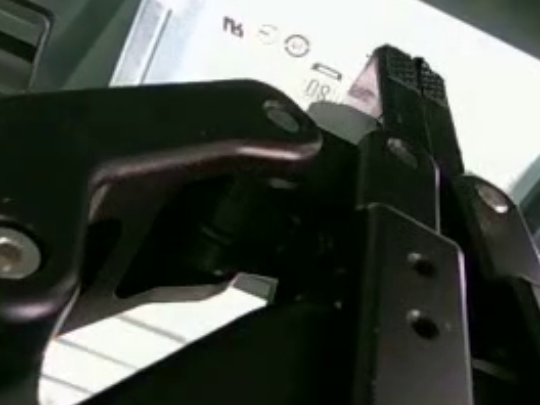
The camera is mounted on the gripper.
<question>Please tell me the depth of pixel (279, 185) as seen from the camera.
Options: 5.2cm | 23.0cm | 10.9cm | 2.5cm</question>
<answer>10.9cm</answer>
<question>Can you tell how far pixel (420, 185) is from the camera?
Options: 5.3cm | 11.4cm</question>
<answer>11.4cm</answer>
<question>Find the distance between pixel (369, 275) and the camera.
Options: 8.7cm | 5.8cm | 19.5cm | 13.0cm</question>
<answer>8.7cm</answer>
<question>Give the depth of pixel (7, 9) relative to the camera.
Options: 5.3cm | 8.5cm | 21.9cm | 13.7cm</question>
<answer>21.9cm</answer>
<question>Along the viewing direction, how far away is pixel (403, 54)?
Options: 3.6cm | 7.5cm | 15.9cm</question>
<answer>15.9cm</answer>
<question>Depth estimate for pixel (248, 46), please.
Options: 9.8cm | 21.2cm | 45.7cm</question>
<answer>21.2cm</answer>
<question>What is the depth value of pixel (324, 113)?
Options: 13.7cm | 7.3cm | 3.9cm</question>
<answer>13.7cm</answer>
